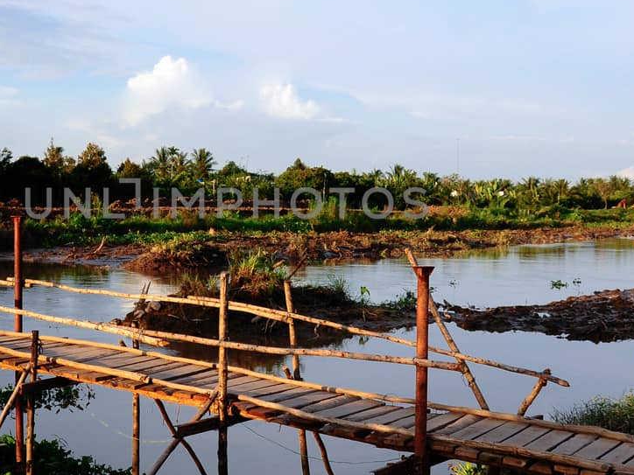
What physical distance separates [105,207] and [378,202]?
14713mm

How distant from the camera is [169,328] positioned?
50.3ft

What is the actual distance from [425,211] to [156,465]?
125 ft

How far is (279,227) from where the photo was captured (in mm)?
34923

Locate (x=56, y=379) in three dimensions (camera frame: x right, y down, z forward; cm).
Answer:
(-205, 112, 728)

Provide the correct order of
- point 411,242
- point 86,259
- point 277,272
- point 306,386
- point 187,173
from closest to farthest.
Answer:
point 306,386, point 277,272, point 86,259, point 411,242, point 187,173

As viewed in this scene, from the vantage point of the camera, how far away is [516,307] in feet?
60.4

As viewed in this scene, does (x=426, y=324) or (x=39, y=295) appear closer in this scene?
(x=426, y=324)

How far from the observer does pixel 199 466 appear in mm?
8143

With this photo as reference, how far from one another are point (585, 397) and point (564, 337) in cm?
506

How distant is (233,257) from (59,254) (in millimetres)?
8241

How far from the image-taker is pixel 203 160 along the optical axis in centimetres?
4481

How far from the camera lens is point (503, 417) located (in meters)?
6.46

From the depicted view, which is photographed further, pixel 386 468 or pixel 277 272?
pixel 277 272

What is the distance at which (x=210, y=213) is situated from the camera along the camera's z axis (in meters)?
36.3

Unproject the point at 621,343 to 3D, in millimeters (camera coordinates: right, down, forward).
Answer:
(4874, 1699, 15832)

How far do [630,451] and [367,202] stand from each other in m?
38.6

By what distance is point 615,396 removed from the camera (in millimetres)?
11475

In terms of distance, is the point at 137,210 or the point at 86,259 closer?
the point at 86,259

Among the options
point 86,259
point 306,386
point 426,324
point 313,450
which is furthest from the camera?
point 86,259

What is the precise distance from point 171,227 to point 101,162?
922 centimetres

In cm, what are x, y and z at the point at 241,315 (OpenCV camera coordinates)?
(-130, 132, 1599)

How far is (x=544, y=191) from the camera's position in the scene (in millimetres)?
54874
